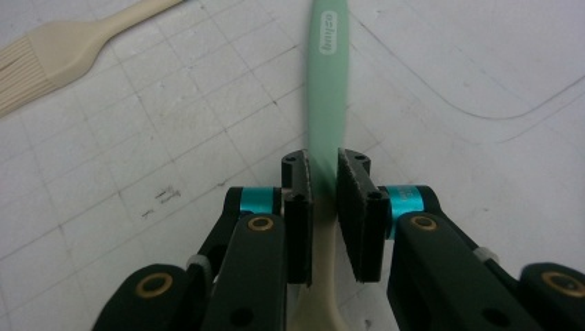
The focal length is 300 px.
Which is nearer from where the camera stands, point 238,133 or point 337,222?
point 337,222

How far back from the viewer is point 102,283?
103mm

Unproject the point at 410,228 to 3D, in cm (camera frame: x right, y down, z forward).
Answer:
(2.5, 1.4, 6.4)

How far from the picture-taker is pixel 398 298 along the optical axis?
0.068 m

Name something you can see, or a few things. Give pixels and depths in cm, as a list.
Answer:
- mint-green spatula [327,83]: 11.6 cm

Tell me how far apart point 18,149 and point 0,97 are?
24 millimetres

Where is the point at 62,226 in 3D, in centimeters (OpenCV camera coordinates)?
(-8.6, 2.3, 11.1)

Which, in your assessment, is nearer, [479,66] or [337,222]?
[337,222]

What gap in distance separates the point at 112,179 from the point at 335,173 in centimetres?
8.7

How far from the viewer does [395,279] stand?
6.9cm

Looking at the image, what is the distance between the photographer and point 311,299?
0.279 feet

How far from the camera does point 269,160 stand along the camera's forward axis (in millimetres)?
116

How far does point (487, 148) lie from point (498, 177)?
0.012m

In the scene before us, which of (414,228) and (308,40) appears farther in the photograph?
(308,40)

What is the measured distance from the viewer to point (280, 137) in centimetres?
12.0

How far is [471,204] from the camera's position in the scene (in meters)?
0.106

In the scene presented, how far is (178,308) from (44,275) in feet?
0.297

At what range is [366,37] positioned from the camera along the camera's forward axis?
0.135 m
